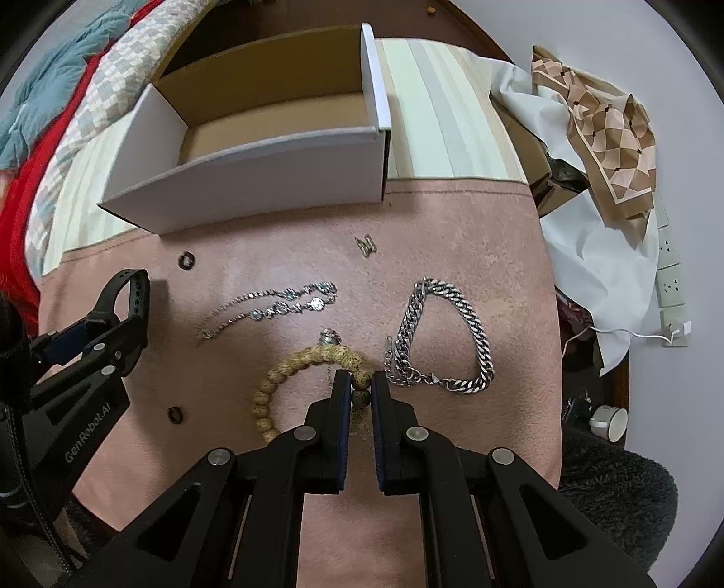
> How far do you reckon the surface at x=150, y=297 is from the surface at x=314, y=418 in cm?
Close to 17.9 cm.
> does the surface at x=371, y=517 sit further than 30 cm away from the lens
No.
> Has the surface at x=189, y=220 got more than 10 cm of space between it and the camera?
Yes.
> Please report the distance between the lens and the surface at x=180, y=433. In cm, please.
Looks like 16.3 cm.
> At what distance from the camera does the surface at x=314, y=418 appear in cm?
Roughly 9.1 cm from the viewpoint.
